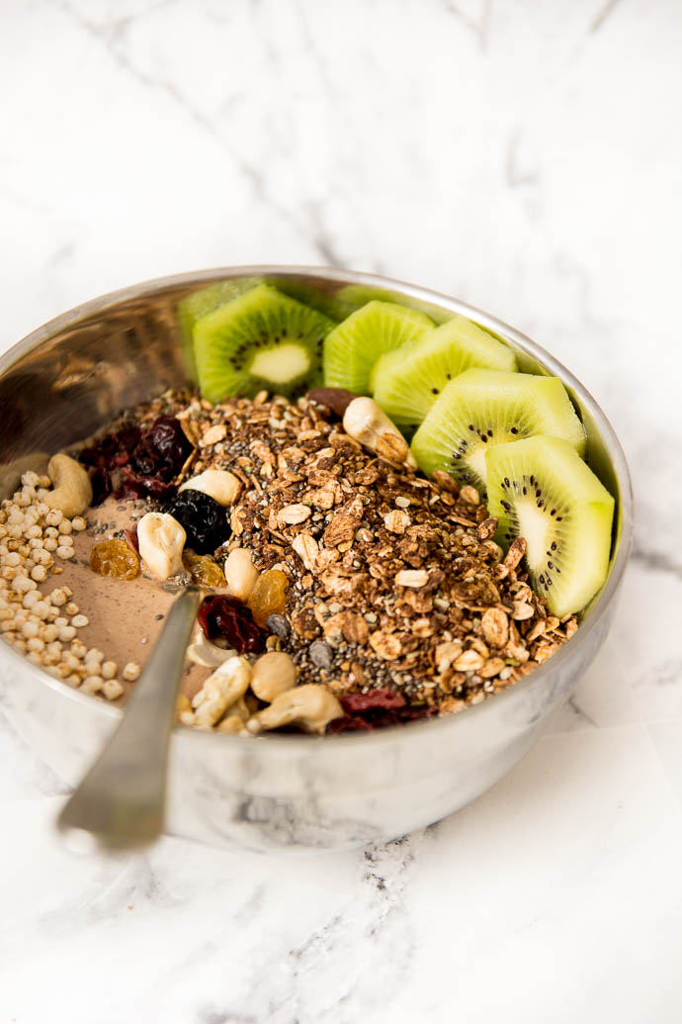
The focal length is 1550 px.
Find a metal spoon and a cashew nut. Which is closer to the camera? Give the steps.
Metal spoon: at (135, 752), depth ~ 31.0 cm
Cashew nut: at (298, 709), depth ~ 35.0 cm
Compare the depths: 31.0 < 35.0
Closer: metal spoon
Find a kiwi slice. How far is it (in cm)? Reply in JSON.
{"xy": [554, 518], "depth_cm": 38.3}
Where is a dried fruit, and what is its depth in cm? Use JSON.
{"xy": [231, 623], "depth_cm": 37.4}
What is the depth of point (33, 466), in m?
0.431
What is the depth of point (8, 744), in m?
0.399
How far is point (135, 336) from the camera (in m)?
0.444
